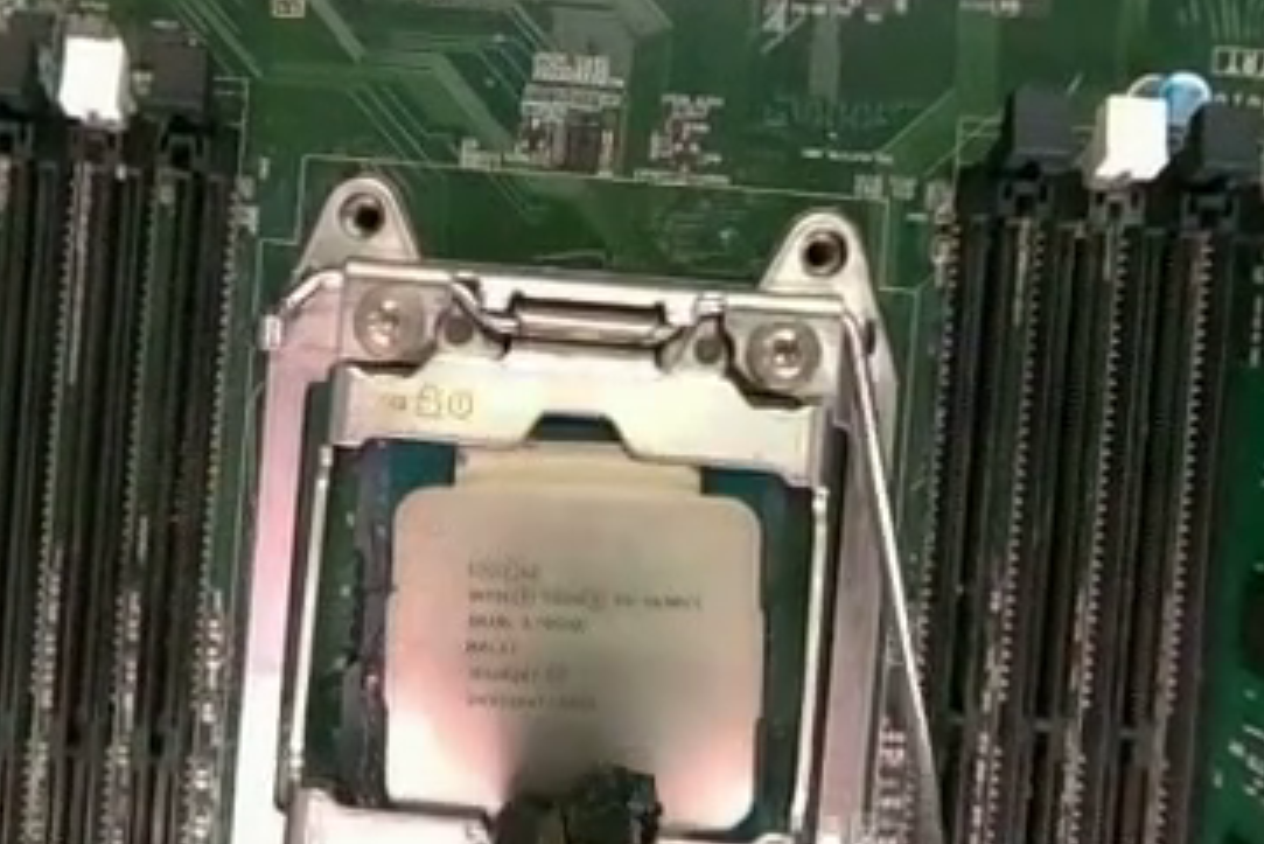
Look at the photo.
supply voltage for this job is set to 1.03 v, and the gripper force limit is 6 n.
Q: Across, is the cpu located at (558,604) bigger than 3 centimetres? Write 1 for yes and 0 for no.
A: 1
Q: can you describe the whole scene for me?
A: a square silver chip with printed text sits in a metal socket frame on a green board. long dark slots run along both sides, with white and black clips at their top ends. a dark, rough-looking tip pokes in from the bottom edge, in front of the chip.
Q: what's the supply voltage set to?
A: 1.03 v
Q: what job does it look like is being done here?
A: installing or removing a cpu
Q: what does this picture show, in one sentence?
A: a close-up of a processor seated in its metal socket on a green motherboard, with rows of memory slots on either side.
